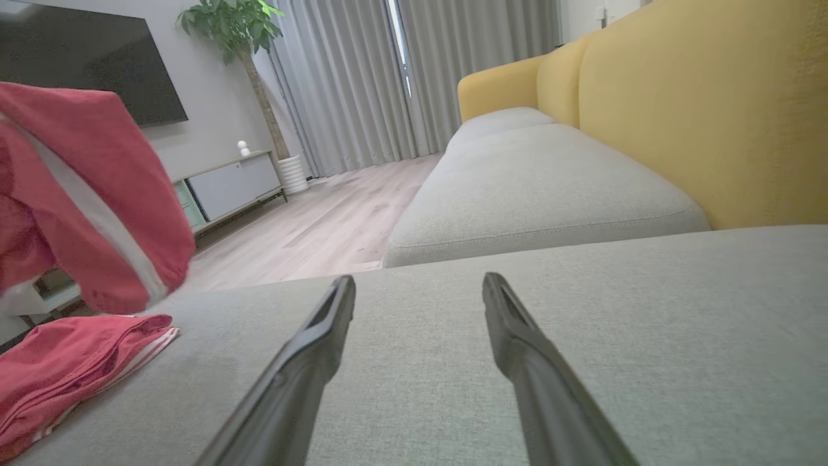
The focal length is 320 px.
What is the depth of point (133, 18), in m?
2.037
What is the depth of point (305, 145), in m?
3.757
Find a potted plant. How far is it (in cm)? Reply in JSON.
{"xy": [231, 21], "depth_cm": 261.6}
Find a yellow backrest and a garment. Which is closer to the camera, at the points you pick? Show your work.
Yellow backrest: at (702, 72), depth ≈ 49.0 cm
Garment: at (96, 224), depth ≈ 24.5 cm
Compare the depths: 24.5 < 49.0
Closer: garment
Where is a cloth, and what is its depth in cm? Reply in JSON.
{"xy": [79, 353], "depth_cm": 33.5}
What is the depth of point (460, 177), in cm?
80.2
